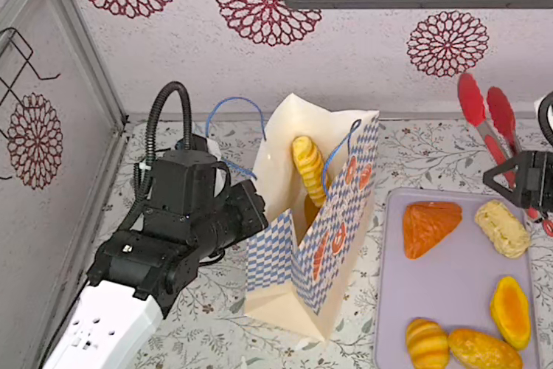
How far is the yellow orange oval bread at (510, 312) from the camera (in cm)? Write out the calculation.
Edges: (507, 276), (514, 347)
Actual size ≈ 12.0 cm
Size in the image = √((514 - 507)² + (347 - 276)²) = 71 px
Focal length ≈ 550 px
Distance from the camera = focal length · actual size / size in the image = 550 · 12.0 / 71 = 93.0 cm
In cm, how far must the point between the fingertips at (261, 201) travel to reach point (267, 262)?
9.1
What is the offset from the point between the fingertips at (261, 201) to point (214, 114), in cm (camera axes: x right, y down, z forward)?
-6.2, -12.2, -1.6
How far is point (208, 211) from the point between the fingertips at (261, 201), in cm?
18.7
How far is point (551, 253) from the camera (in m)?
1.016
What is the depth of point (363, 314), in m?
0.939
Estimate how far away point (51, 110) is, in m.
1.024
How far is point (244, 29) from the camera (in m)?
1.110
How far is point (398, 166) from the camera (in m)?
1.156
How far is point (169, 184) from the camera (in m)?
0.553
